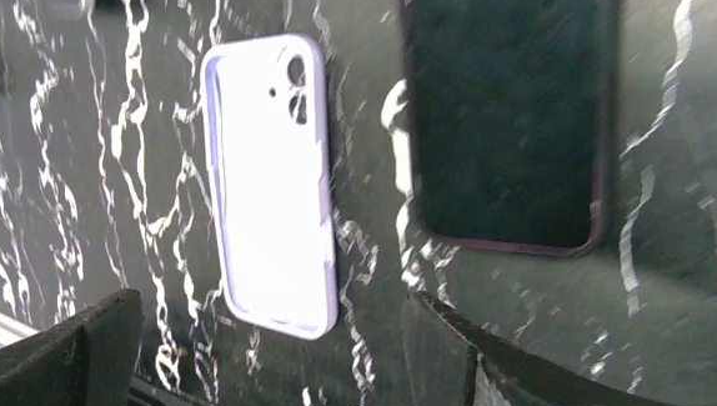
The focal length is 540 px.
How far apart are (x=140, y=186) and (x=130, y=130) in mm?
38

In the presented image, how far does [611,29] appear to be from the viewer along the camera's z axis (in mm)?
195

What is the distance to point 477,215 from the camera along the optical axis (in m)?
0.223

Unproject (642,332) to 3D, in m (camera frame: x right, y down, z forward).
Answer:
(0.104, 0.048, 0.209)

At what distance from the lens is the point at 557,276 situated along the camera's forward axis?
0.725 feet

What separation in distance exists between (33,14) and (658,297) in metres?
0.424

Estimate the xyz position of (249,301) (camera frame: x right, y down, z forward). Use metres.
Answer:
(-0.066, 0.060, 0.319)

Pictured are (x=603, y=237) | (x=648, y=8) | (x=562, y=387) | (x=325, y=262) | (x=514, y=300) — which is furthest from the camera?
(x=325, y=262)

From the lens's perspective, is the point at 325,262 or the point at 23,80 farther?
the point at 23,80

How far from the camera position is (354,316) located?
0.279 m

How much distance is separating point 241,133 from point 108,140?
12.9 cm

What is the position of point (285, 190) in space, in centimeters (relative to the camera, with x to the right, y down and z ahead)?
(-3.9, -0.6, 28.6)

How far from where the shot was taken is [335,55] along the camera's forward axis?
254 millimetres

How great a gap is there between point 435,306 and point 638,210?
4.39 inches

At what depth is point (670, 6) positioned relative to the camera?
0.186 metres

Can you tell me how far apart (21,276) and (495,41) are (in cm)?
48.6

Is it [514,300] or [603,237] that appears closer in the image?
[603,237]

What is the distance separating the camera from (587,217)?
20.2 cm

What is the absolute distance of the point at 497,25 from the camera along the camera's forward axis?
20.4 centimetres

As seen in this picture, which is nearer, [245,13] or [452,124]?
[452,124]

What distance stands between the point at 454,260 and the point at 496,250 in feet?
0.065

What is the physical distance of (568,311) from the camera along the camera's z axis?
0.221m

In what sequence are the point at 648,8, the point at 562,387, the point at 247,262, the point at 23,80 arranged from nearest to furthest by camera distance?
the point at 562,387
the point at 648,8
the point at 247,262
the point at 23,80
